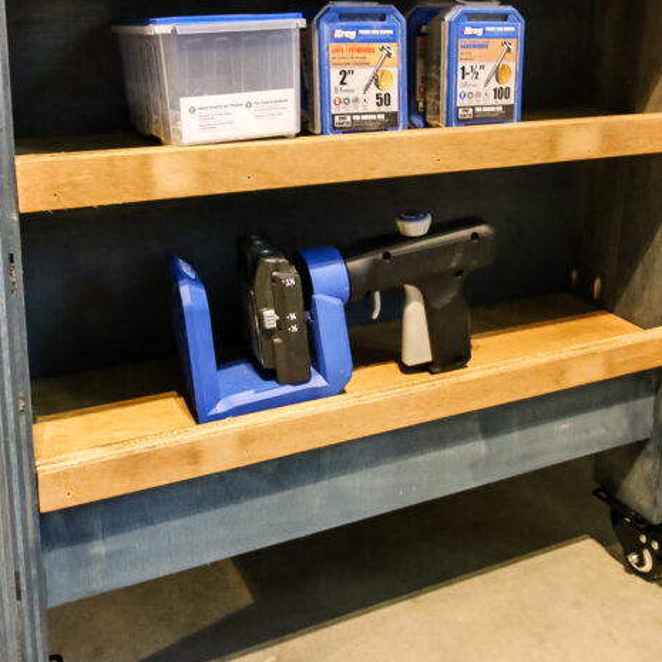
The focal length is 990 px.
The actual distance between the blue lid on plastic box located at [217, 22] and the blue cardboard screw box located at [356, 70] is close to 147 millimeters.
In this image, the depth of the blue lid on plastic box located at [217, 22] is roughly 853 millimeters.
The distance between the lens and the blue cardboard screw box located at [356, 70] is 930 millimeters.
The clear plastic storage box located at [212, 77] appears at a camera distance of 869 millimeters.
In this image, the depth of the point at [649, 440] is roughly 1182 millimeters.
